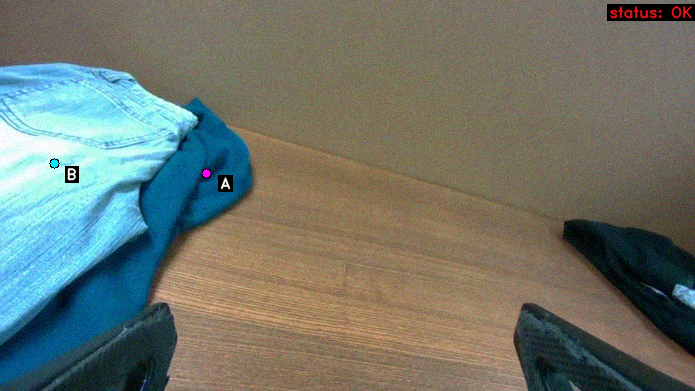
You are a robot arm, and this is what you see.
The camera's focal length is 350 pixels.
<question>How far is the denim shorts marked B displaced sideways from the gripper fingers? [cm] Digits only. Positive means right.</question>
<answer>-24.1</answer>
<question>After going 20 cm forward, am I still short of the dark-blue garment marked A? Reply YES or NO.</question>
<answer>YES</answer>
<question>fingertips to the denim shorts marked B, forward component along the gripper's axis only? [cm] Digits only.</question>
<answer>19.8</answer>
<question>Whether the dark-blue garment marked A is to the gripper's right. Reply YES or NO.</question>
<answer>NO</answer>
